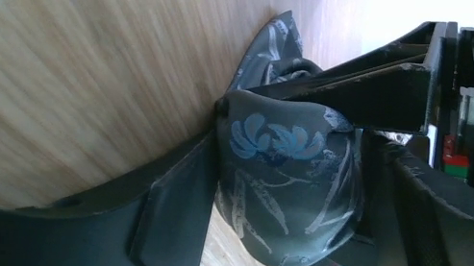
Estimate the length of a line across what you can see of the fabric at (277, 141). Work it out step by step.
Physical size ≈ 4.8 cm
Opposite edges: (218, 141), (359, 141)
Size in the image = 359 - 218 = 141 px
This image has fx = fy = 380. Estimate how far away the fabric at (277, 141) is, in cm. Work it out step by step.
Depth = focal length · physical size / size in the image = 380 · 4.8 / 141 = 12.9 cm
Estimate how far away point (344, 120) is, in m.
0.123
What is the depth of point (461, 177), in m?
0.120
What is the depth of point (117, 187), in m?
0.083
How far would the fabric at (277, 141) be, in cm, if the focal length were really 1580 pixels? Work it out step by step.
Depth = focal length · physical size / size in the image = 1580 · 4.8 / 141 = 53.8 cm
